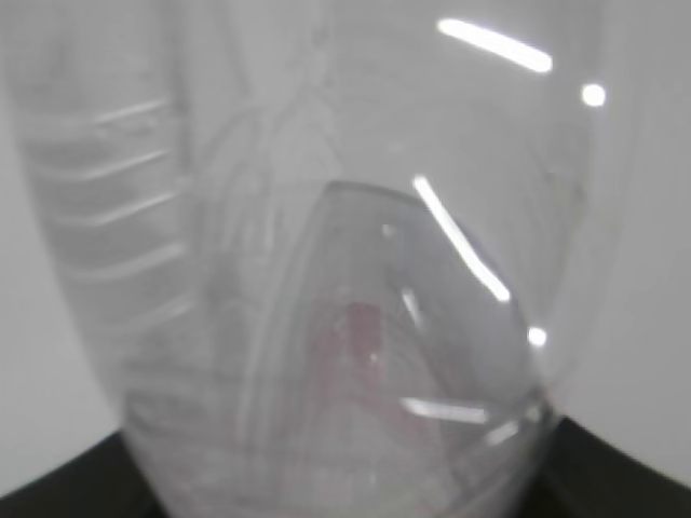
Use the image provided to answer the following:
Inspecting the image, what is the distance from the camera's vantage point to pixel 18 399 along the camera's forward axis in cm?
33.1

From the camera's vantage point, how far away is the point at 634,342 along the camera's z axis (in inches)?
12.45

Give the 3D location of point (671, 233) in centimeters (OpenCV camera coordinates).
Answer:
(19.2, -0.3, 31.8)

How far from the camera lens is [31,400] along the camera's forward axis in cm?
34.1

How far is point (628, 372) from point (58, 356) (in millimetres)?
364

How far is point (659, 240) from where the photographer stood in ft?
1.042

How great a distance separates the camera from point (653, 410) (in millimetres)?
318

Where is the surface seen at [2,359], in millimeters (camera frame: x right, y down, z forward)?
(-205, 72, 318)

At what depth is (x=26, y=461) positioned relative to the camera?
338mm

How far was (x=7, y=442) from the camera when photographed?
32.2 centimetres

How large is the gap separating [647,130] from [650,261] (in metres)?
0.079

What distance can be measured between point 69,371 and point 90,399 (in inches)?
1.02

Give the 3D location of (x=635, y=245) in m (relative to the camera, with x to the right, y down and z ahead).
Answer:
(0.171, 0.004, 0.318)

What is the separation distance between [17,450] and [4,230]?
137mm

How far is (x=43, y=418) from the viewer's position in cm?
35.0

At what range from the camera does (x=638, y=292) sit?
31.6 cm
